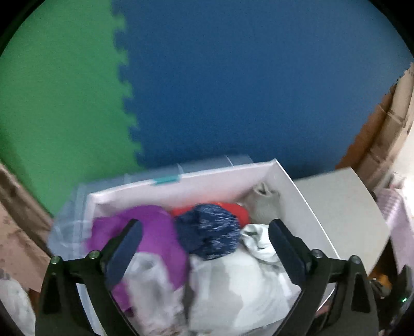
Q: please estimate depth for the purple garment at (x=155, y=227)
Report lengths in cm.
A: ~17.7 cm
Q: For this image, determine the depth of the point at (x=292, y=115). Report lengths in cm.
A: ~39.4 cm
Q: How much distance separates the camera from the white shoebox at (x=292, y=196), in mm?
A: ~215 mm
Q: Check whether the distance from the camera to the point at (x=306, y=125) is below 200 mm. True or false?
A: false
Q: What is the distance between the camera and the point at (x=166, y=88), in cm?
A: ~28.0 cm
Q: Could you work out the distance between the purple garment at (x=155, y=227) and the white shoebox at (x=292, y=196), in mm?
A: ~198 mm
